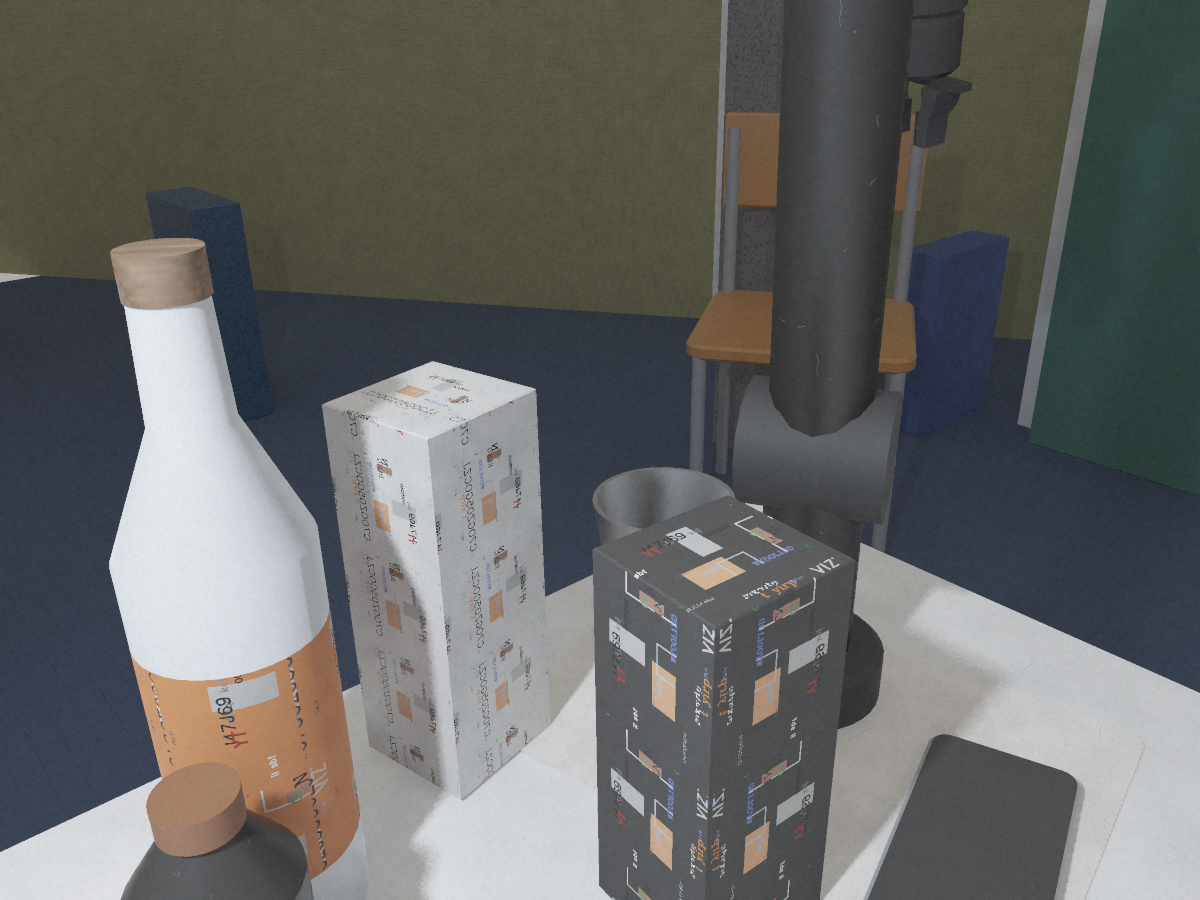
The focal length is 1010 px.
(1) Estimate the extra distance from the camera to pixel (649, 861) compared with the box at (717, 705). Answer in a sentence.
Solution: Pixel (649, 861) sits 6.5 centimeters further back.
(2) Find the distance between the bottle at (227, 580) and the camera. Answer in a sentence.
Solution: The bottle at (227, 580) sits about 35.9 centimeters away.
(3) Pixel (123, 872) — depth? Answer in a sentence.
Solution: Pixel (123, 872) sits about 48.1 centimeters away.
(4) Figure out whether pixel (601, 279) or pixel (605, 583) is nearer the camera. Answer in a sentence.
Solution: Pretty sure it's pixel (605, 583).
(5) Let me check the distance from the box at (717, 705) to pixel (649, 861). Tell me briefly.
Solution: Roughly 10.6 centimeters.
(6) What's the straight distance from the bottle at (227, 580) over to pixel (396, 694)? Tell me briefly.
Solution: Roughly 18.1 centimeters in a straight line.
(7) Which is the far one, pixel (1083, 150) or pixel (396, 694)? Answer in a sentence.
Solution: Pixel (1083, 150) is the more distant one.
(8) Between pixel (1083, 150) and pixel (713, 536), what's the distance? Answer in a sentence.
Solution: I get 232.2 centimeters.
